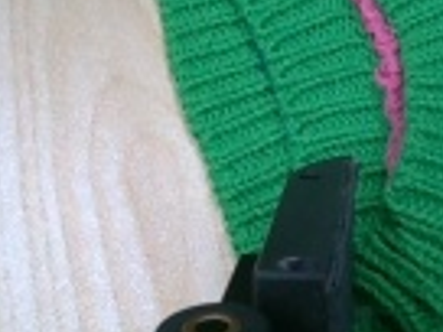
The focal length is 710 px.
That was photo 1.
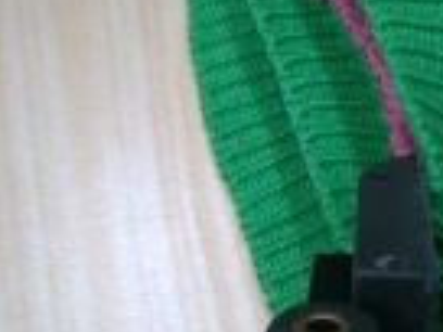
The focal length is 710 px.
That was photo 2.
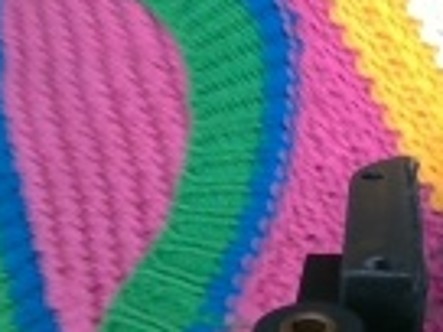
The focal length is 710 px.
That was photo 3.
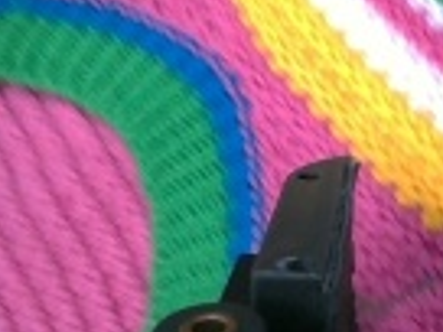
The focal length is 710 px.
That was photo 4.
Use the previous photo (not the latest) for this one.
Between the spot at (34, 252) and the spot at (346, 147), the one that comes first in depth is the spot at (346, 147).
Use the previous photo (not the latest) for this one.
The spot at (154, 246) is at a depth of twelve centimetres.
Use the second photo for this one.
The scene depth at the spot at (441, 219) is nine centimetres.
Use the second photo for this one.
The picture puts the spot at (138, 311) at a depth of fourteen centimetres.
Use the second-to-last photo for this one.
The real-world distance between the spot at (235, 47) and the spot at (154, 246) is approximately four centimetres.
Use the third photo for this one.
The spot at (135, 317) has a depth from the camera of twelve centimetres.
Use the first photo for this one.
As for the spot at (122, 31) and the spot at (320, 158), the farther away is the spot at (122, 31).
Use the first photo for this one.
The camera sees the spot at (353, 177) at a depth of nine centimetres.
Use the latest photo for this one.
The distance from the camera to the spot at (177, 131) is fourteen centimetres.
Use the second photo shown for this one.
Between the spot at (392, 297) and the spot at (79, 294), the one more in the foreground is the spot at (392, 297).
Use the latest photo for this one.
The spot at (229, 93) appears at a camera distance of fourteen centimetres.
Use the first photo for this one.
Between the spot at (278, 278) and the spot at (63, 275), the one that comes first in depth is the spot at (278, 278).
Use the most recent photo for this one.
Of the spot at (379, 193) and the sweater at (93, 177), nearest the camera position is the spot at (379, 193).
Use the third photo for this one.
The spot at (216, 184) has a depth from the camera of twelve centimetres.
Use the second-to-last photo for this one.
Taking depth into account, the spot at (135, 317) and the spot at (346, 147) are four centimetres apart.
